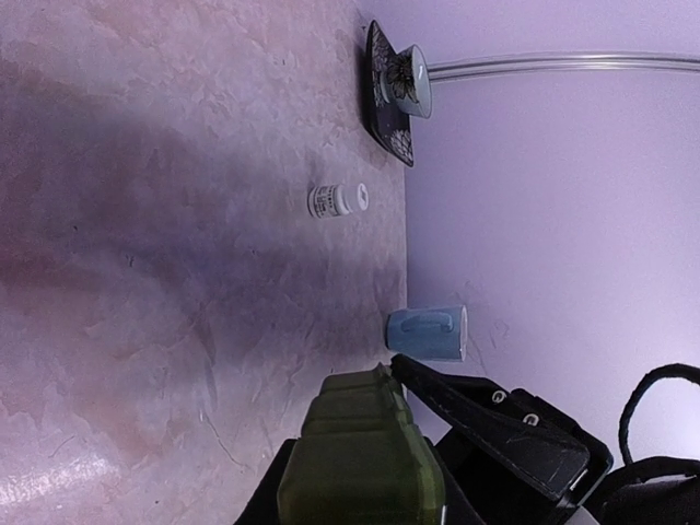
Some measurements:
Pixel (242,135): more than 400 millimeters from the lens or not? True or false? False
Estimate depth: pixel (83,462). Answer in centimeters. About 13.6 centimeters
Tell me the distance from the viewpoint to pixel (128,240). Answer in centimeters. About 17.6 centimeters
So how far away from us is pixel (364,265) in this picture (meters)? About 0.490 meters
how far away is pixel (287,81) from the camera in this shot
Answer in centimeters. About 32.2 centimeters
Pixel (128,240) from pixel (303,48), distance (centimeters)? About 27.7 centimeters
